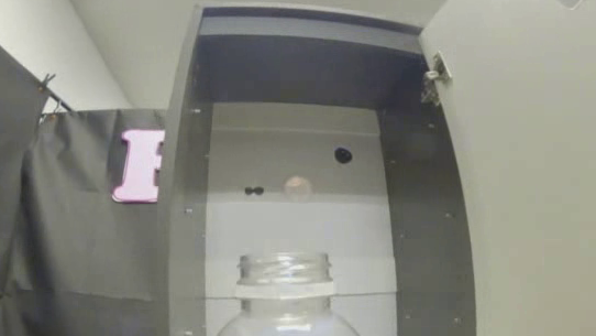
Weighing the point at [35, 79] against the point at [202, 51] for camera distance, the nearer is the point at [202, 51].
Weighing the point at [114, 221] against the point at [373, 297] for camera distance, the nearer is the point at [373, 297].
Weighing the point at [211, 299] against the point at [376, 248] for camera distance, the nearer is the point at [211, 299].
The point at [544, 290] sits 26.8 cm from the camera.
